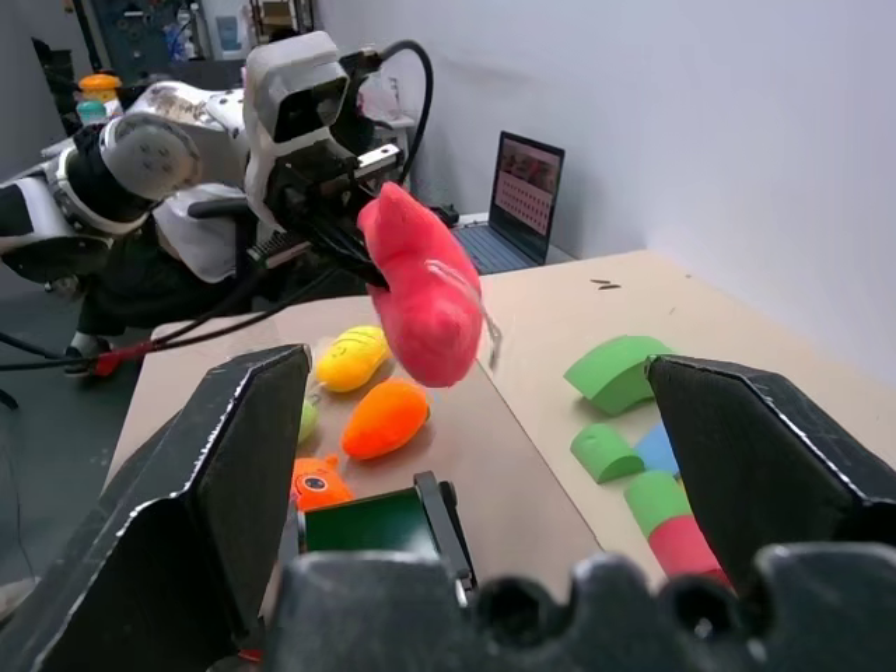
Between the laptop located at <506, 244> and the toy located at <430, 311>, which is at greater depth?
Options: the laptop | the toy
the laptop
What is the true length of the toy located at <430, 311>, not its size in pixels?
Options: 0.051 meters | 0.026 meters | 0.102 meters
0.102 meters
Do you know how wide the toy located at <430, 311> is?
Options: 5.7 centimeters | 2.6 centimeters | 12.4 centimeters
5.7 centimeters
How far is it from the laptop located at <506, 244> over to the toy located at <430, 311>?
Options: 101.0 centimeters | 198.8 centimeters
101.0 centimeters
